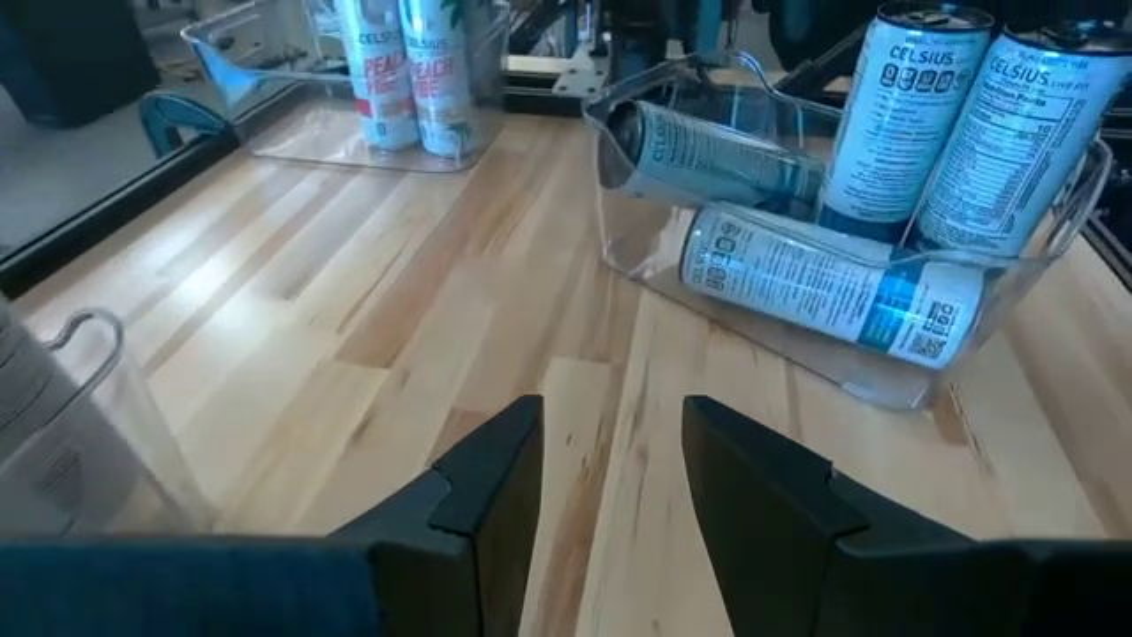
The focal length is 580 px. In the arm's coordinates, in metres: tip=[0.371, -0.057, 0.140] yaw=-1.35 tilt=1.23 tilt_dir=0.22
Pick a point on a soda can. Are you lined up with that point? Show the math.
Soda can: at (1055, 69)
Going straight down, the gripper lands: below the image
Error right in the image ≈ 0.200 m
Error up in the image ≈ 0.188 m
Image right, in the arm's axes = (cos(yaw), sin(yaw)) = (cos(-1.35), sin(-1.35)) = (0.219, -0.976)
Image up, in the arm's axes = (-sin(yaw), cos(yaw)) = (0.976, 0.219)
Move = error right · image right + error up · image up = 0.200 · (0.219, -0.976) + 0.188 · (0.976, 0.219) = (0.227, -0.154) m
Target = tip + move = (0.371, -0.057) + (0.227, -0.154) = (0.598, -0.211) m
Length of the move = √(0.227² + (-0.154)²) = 0.274 m
Lined up (within 0.02 m)? 0.274 ≥ 0.02, so no
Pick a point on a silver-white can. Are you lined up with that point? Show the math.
Silver-white can: at (434, 38)
Going straight down, the gripper lands: below the image
Error right in the image ≈ -0.118 m
Error up in the image ≈ 0.419 m
Image right, in the arm's axes = (cos(yaw), sin(yaw)) = (cos(-1.35), sin(-1.35)) = (0.219, -0.976)
Image up, in the arm's axes = (-sin(yaw), cos(yaw)) = (0.976, 0.219)
Move = error right · image right + error up · image up = -0.118 · (0.219, -0.976) + 0.419 · (0.976, 0.219) = (0.383, 0.207) m
Target = tip + move = (0.371, -0.057) + (0.383, 0.207) = (0.754, 0.150) m
Length of the move = √(0.383² + 0.207²) = 0.435 m
Lined up (within 0.02 m)? 0.435 ≥ 0.02, so no
